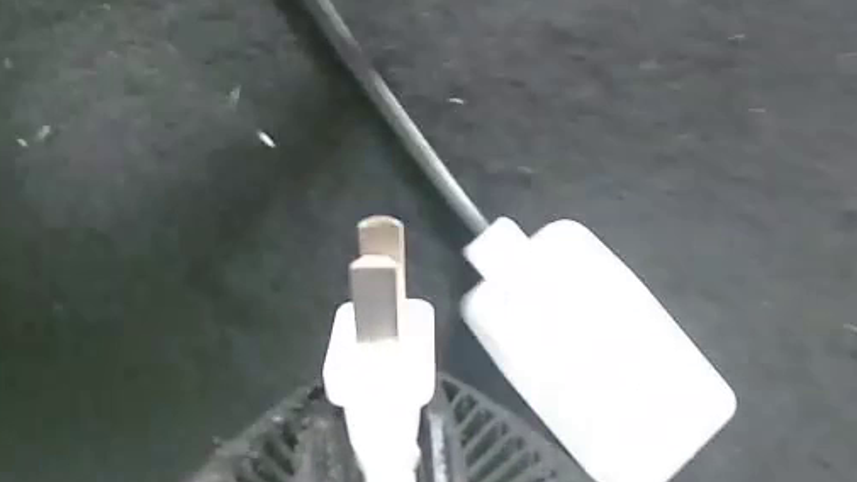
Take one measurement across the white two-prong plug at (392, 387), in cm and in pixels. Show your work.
Physical span ≈ 1.7 cm
Edges: (324, 377), (433, 393)
Apparent span = √((433 − 324)² + (393 − 377)²) = 110 px
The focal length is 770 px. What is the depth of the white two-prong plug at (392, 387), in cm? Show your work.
Depth = focal length × physical span / apparent span = 770 × 1.7 / 110 = 11.9 cm
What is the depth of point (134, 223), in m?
0.148
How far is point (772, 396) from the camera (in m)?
0.173
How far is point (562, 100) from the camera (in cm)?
16.6
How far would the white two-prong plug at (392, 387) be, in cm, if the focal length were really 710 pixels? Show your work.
Depth = focal length × physical span / apparent span = 710 × 1.7 / 110 = 11.0 cm
